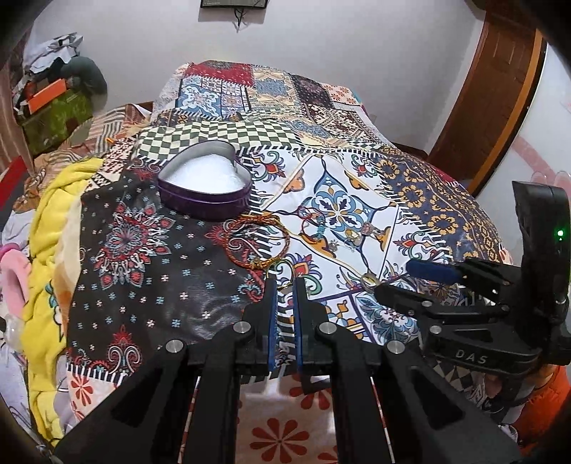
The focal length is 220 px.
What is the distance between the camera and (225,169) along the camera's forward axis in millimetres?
233

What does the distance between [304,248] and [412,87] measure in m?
2.025

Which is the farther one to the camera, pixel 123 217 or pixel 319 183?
pixel 319 183

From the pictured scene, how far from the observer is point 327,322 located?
0.273 ft

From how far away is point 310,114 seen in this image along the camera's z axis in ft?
2.023

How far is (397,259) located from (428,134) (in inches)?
92.46

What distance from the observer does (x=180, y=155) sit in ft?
0.711

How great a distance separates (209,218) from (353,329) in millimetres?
169

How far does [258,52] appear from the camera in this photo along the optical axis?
3.526ft

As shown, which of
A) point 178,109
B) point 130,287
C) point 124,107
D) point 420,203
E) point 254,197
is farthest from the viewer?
point 124,107

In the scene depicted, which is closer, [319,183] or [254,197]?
[254,197]

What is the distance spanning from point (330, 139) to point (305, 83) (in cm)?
51.4

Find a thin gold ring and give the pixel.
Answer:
(282,271)

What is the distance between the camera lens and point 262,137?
29.2 cm

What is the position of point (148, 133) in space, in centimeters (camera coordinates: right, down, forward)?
(-21.3, -15.0, 26.7)

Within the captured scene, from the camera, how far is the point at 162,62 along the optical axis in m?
0.939

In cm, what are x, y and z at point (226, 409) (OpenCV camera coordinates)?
(-1.6, 4.7, 4.2)

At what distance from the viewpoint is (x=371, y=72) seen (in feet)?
4.184

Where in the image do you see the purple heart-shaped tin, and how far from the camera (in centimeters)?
[203,186], 20.6 centimeters
